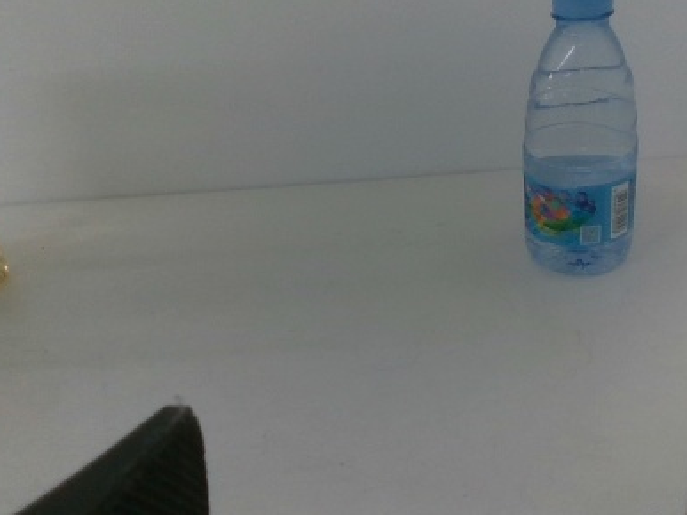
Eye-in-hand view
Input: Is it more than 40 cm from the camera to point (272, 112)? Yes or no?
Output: yes
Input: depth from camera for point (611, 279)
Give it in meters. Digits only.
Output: 0.470
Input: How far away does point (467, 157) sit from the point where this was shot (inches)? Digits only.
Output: 24.8
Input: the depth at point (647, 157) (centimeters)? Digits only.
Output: 61.5
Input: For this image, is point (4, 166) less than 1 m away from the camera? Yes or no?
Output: yes
